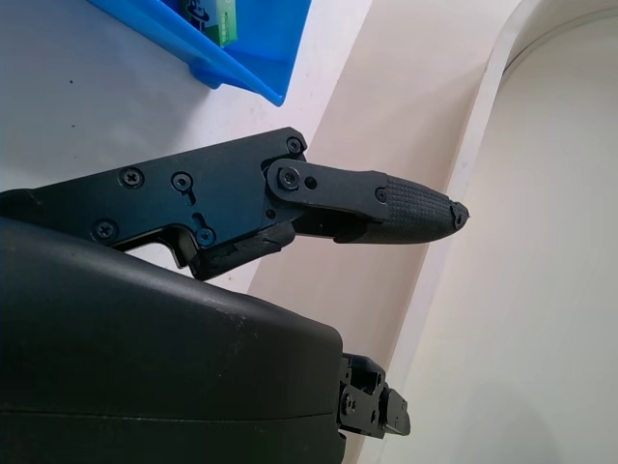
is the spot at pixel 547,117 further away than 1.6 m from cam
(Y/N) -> N.
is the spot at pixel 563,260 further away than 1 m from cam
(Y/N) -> N.
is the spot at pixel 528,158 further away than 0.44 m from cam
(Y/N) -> Y.
